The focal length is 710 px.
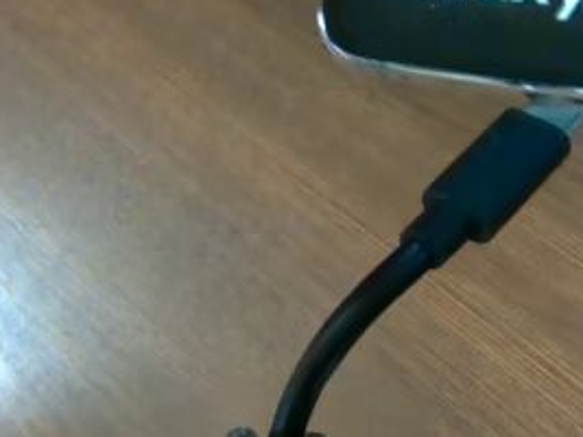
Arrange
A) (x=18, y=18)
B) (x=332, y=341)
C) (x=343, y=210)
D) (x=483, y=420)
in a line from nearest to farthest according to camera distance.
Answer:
(x=332, y=341) < (x=483, y=420) < (x=343, y=210) < (x=18, y=18)

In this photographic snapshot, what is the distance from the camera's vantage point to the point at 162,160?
369 millimetres

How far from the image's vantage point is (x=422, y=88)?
1.143 feet

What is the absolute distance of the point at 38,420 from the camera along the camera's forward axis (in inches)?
13.35

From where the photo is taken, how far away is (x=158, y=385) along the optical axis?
331 millimetres

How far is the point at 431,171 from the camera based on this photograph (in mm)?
334

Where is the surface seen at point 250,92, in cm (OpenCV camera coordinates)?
(-2.2, -6.6, 37.1)

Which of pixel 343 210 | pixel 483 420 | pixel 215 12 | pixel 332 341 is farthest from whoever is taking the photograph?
pixel 215 12

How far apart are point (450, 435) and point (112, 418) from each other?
0.504ft

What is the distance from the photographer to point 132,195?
0.367m

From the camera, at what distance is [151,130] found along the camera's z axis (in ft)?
1.236

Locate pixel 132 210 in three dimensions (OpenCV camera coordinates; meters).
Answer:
(-0.082, -0.004, 0.364)

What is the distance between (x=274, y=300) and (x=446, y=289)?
7.9cm

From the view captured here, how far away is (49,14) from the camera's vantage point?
420mm

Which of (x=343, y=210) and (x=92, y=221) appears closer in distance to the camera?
(x=343, y=210)

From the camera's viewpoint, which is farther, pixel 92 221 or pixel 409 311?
pixel 92 221

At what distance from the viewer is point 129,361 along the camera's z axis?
33.8 centimetres

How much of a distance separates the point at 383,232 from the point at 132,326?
129 mm

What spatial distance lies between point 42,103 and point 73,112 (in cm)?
2.2

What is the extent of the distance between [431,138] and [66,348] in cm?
20.4

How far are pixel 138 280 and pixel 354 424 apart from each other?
12.6cm

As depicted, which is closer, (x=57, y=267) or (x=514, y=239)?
(x=514, y=239)

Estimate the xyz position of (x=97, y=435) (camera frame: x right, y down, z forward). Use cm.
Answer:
(-9.0, 10.1, 33.0)
